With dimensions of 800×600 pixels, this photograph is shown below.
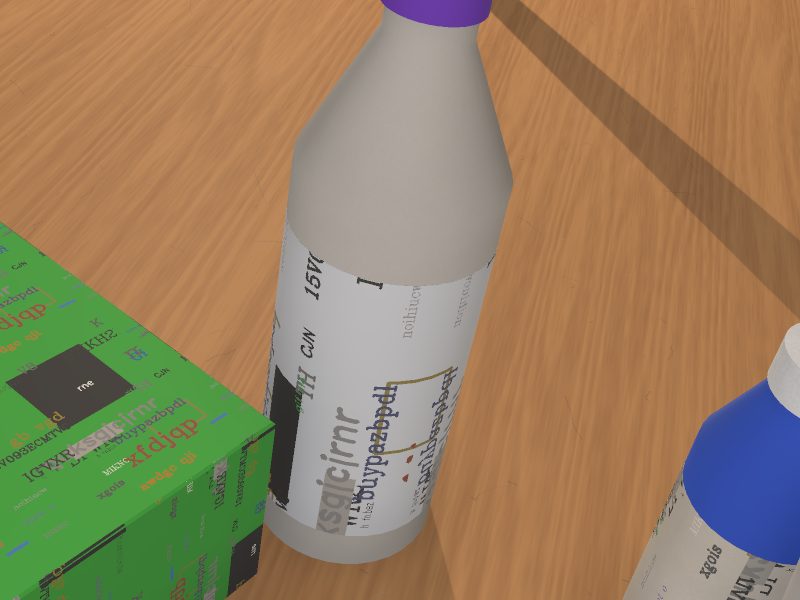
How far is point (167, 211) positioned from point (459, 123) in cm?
27.0

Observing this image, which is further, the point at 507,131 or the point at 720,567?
the point at 507,131

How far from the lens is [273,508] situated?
388mm

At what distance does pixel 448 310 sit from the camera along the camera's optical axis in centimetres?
32.6

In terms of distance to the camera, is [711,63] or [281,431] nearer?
[281,431]

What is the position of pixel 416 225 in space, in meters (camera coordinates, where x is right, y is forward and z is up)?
(0.004, 0.301, 0.020)

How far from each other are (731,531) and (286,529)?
0.153 meters

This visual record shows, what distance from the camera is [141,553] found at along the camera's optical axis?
310mm

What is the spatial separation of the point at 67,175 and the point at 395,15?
0.999 ft

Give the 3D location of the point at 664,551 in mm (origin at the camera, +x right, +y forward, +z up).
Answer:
(80, 339, -76)

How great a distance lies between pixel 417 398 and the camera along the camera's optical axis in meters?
0.345

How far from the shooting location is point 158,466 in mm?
314

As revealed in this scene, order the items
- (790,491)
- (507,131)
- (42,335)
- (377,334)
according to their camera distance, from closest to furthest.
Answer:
(790,491) < (377,334) < (42,335) < (507,131)

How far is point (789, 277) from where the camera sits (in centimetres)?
57.8

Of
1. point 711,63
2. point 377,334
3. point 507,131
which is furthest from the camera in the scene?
point 711,63

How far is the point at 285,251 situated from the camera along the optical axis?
0.335 m

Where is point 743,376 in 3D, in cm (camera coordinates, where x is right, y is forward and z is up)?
(15.6, 50.7, -3.5)

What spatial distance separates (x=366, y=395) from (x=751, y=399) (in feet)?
0.367

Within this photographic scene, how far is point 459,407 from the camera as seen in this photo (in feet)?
1.511

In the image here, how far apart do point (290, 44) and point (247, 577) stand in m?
0.411

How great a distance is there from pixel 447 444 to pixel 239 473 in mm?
129

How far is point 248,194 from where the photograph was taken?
559 millimetres

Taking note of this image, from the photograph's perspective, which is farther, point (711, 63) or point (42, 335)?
point (711, 63)
